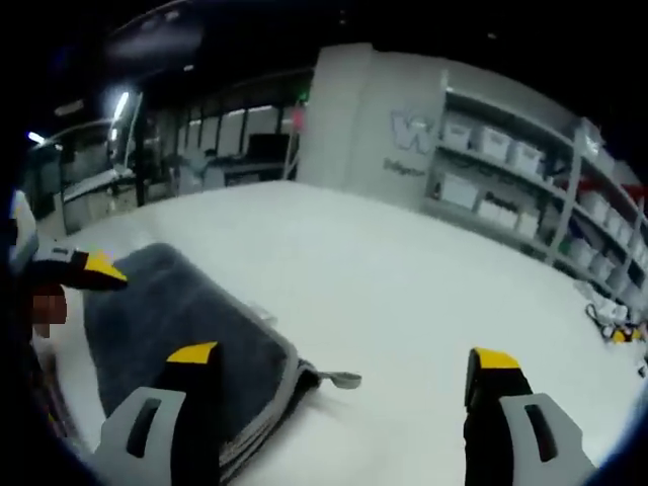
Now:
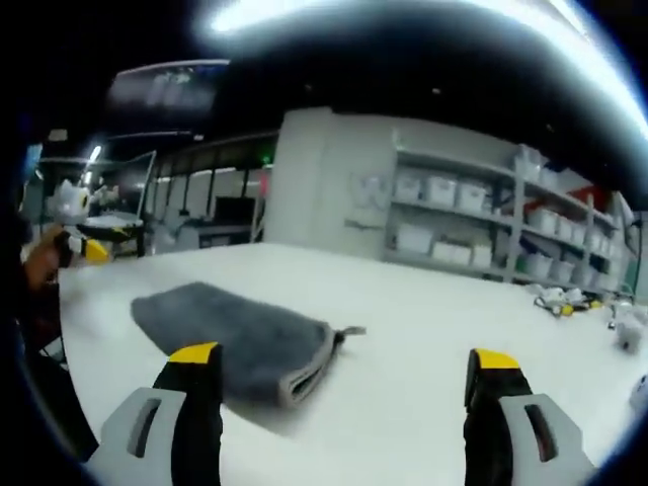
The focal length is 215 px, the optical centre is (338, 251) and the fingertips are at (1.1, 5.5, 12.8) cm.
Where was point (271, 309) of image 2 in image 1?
[216, 299]
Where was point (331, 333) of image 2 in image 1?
[295, 369]
